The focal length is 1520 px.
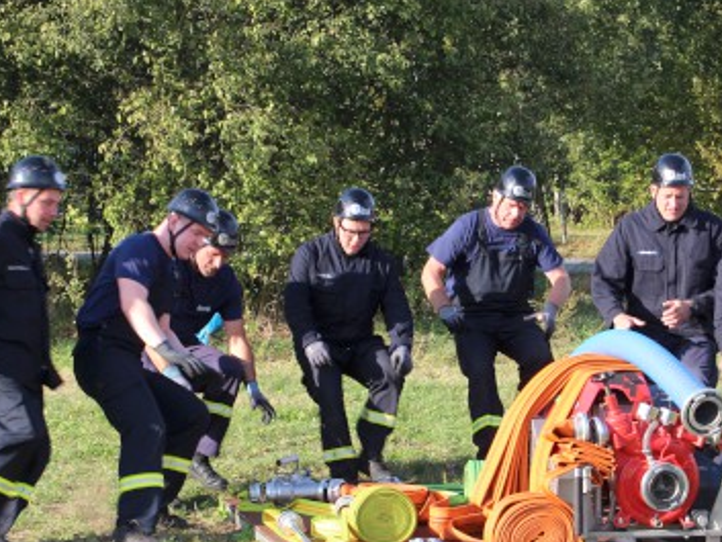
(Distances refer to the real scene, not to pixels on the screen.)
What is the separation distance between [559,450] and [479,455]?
2381 mm

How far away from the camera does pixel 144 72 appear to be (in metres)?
18.0

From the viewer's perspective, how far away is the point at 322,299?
1009 cm

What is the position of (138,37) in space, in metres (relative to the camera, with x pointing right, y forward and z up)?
(-2.55, 17.31, 2.67)

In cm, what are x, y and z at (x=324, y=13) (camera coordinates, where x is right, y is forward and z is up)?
(-43, 1771, 300)

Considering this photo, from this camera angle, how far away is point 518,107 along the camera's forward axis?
65.3 feet

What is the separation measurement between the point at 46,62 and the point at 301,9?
121 inches

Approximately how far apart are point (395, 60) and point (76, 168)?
162 inches

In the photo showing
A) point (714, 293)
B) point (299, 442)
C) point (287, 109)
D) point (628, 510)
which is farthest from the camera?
point (287, 109)

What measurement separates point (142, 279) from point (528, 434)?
237cm

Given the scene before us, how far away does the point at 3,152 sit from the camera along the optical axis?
17.4 metres

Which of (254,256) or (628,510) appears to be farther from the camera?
(254,256)

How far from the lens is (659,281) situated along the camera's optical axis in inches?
370

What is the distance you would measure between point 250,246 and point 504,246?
811cm

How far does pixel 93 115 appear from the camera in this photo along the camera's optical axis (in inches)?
722

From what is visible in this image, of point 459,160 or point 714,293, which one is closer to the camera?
point 714,293

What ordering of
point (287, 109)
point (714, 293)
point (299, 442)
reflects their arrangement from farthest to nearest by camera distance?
point (287, 109) > point (299, 442) > point (714, 293)

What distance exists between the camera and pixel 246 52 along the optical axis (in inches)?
681

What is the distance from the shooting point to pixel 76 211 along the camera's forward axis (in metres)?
18.2

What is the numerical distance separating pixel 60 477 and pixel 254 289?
835 centimetres

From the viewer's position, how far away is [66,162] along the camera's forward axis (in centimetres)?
1795

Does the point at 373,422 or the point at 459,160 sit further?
the point at 459,160

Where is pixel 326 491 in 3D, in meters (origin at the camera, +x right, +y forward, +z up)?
(-0.21, 9.22, -1.35)
